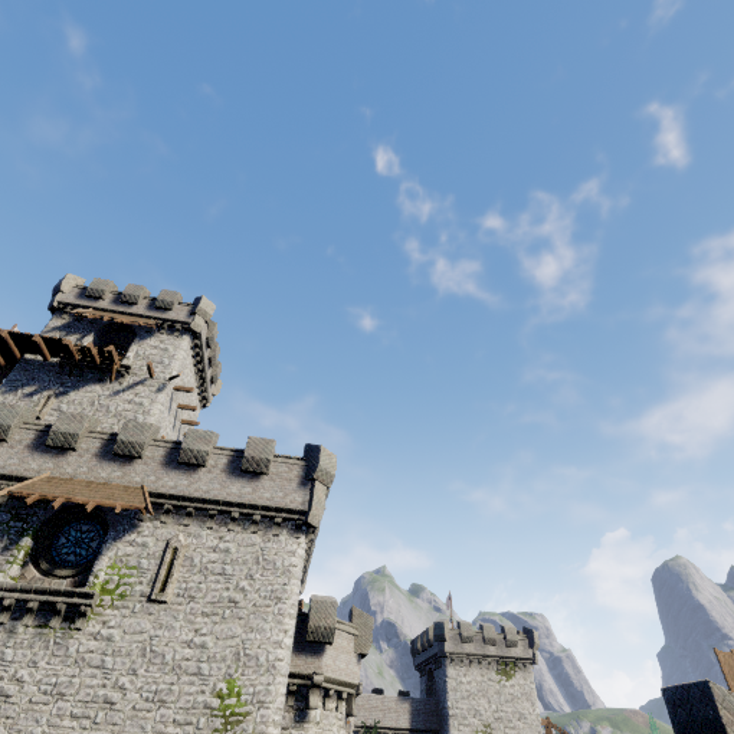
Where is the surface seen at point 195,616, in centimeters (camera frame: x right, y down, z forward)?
(-699, 1022, 1891)

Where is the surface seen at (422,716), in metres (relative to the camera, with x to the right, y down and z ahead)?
(5.67, 35.49, 46.68)

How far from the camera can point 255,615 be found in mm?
19312

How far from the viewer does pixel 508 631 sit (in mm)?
49974

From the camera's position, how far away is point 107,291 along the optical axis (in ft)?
117

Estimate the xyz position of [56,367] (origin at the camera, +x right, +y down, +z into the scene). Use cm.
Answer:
(-2098, 11, 3156)

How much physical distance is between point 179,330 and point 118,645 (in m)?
22.5

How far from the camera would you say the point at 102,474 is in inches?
851

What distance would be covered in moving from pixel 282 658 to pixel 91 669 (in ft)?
22.9

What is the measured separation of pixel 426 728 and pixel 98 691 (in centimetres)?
4117

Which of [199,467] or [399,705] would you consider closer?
[199,467]

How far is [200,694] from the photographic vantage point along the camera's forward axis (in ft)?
56.9

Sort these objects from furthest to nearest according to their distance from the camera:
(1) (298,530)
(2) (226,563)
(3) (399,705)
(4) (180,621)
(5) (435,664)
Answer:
(5) (435,664), (3) (399,705), (1) (298,530), (2) (226,563), (4) (180,621)

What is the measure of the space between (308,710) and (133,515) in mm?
12104

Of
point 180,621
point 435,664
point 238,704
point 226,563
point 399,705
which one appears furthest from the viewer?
point 435,664

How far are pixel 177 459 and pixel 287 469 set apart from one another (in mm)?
5239

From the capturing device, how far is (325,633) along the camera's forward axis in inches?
890

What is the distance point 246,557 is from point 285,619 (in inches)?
123

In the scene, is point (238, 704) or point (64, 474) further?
point (64, 474)

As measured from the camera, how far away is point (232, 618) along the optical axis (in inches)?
752

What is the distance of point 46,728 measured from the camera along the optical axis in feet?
52.6

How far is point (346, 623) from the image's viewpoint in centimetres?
2445
